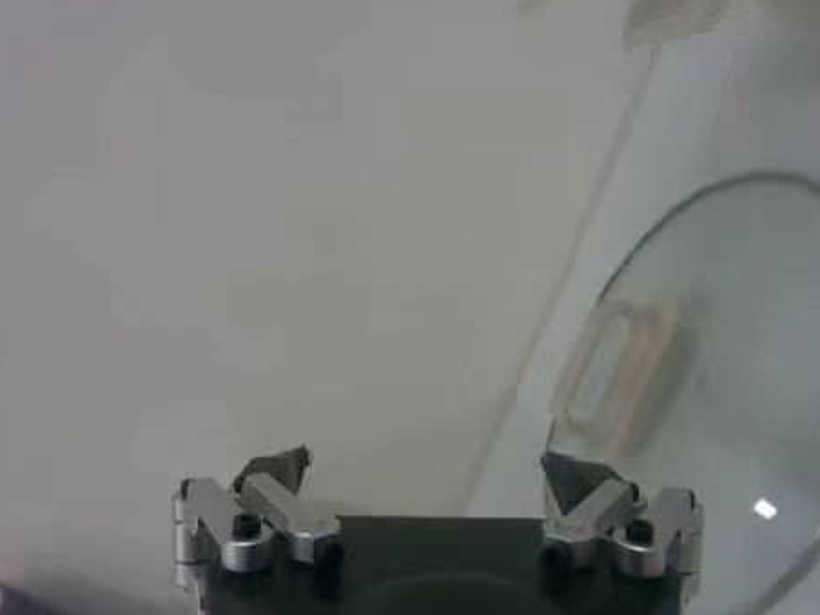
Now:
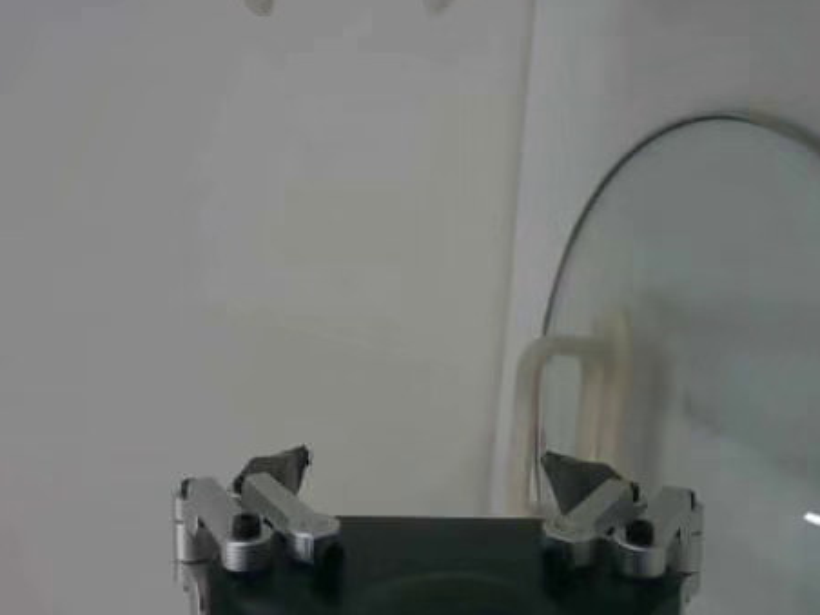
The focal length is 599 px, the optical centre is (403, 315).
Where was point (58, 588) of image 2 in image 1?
[136, 408]
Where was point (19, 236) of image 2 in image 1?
[189, 114]
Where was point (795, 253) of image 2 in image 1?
[812, 283]
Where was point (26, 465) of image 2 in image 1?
[140, 301]
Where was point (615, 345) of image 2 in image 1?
[664, 320]
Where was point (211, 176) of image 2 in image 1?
[356, 110]
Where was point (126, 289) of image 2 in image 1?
[261, 182]
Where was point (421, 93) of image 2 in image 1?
[546, 90]
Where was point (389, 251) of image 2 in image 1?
[480, 212]
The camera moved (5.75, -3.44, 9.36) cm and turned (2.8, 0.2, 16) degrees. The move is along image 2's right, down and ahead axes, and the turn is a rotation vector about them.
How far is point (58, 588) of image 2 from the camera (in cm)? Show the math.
In image 1: (136, 408)
Lens distortion: small
Without the rotation = (136, 408) rotated by (-2.8, -0.2, -16) degrees = (171, 510)
Parallax in x = 171 - 58 = 113 px
Pixels from centre = 171 - 403 = -232 px
Depth = (focal length · move right - pixels from centre · move ahead) / parallax = (599 · 5.75 - (-232) · 9.36) / 113 = (3444.25 - (-2171.52)) / 113 = 5615.77 / 113 = 49.7 cm
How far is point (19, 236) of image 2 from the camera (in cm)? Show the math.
In image 1: (189, 114)
Lens distortion: small
Without the rotation = (189, 114) rotated by (-2.8, -0.2, -16) degrees = (147, 211)
Parallax in x = 147 - 19 = 128 px
Pixels from centre = 147 - 403 = -256 px
Depth = (focal length · move right - pixels from centre · move ahead) / parallax = (599 · 5.75 - (-256) · 9.36) / 128 = (3444.25 - (-2396.16)) / 128 = 5840.41 / 128 = 45.6 cm
